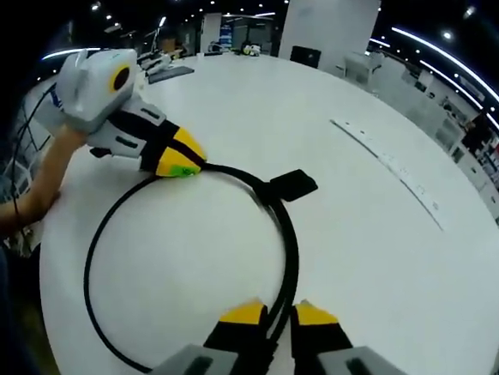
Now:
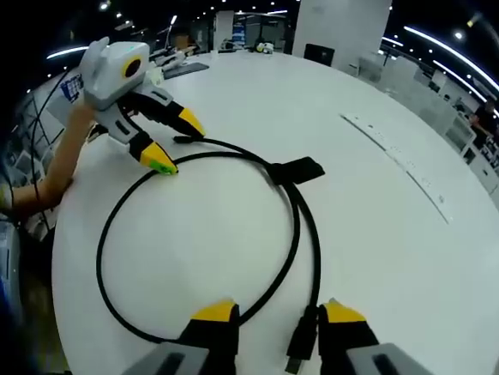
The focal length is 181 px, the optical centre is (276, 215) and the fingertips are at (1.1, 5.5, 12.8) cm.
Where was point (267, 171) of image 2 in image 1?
[255, 191]
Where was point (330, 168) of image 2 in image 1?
[322, 178]
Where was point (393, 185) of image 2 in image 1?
[387, 195]
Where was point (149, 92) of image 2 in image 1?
[138, 109]
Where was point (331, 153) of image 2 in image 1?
[322, 162]
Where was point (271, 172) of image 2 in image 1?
[258, 192]
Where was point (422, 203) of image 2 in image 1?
[417, 212]
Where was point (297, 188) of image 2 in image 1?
[285, 207]
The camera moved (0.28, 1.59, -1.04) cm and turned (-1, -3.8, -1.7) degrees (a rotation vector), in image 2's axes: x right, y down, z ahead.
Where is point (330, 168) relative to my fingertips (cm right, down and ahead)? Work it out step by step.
In image 1: (322, 178)
Lens distortion: small
Corrected for the turn = (322, 178) rotated by (1, 3.8, 1.7) degrees = (336, 176)
Disparity in y = 176 − 168 = 8 px, too small to triangulate
Estimated depth ≈ 21.1 cm
Right of the camera ≈ 6.6 cm
Down from the camera ≈ -5.8 cm
From the fingertips = (right, down, depth) − fingertips = (6.6, -5.8, 21.1) − (1.1, 5.5, 12.8) = (5.5, -11.3, 8.3) cm
Between the fingers? no
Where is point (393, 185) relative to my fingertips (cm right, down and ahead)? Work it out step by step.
In image 1: (387, 195)
Lens distortion: too large to triangulate
Estimated depth ≈ 21.3 cm
Right of the camera ≈ 16.3 cm
Down from the camera ≈ -4.2 cm
From the fingertips = (right, down, depth) − fingertips = (16.3, -4.2, 21.3) − (1.1, 5.5, 12.8) = (15.2, -9.7, 8.5) cm
Between the fingers? no
